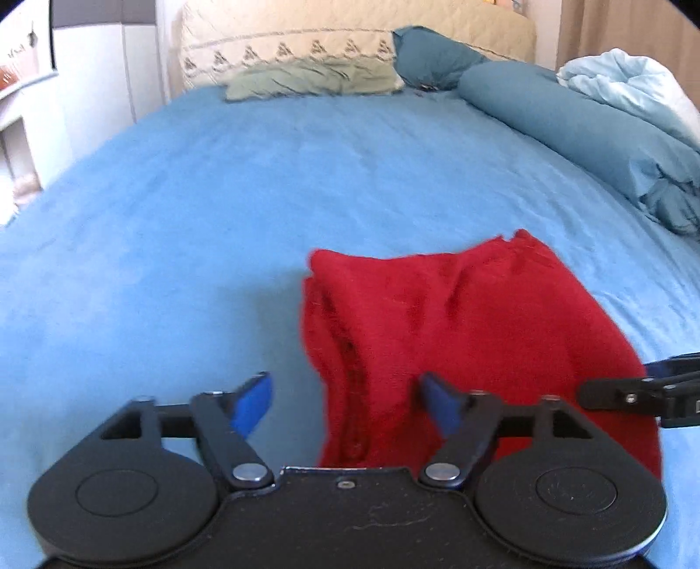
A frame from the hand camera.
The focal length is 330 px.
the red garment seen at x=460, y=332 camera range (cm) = 19
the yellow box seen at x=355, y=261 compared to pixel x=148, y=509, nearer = not visible
